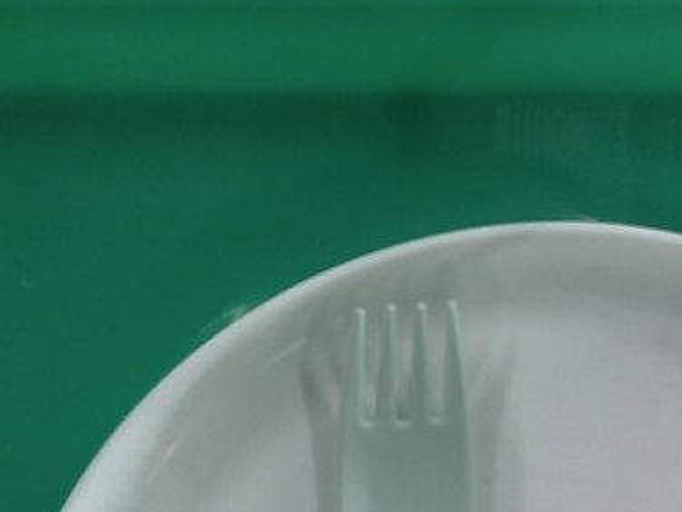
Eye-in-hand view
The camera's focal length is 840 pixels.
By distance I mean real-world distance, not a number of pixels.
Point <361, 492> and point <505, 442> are 0.028 m apart.
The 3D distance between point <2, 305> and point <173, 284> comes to 0.032 m.
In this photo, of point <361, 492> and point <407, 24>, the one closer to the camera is point <407, 24>.
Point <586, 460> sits 0.158 m from the camera.
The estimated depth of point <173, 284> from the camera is 0.158 m.
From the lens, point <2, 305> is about 0.158 m away.
